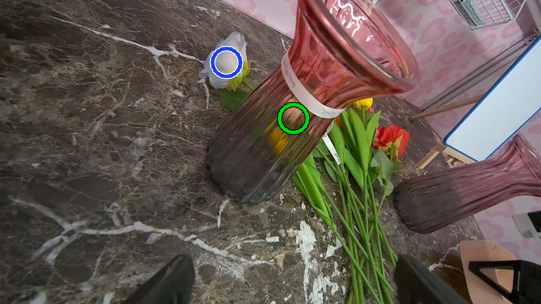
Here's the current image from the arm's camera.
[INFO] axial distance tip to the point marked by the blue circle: 23.1 centimetres
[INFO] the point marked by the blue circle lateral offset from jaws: left by 8.7 centimetres
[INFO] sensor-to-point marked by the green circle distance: 16.5 centimetres
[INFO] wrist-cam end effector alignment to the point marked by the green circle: left by 0.1 centimetres and up by 3.0 centimetres
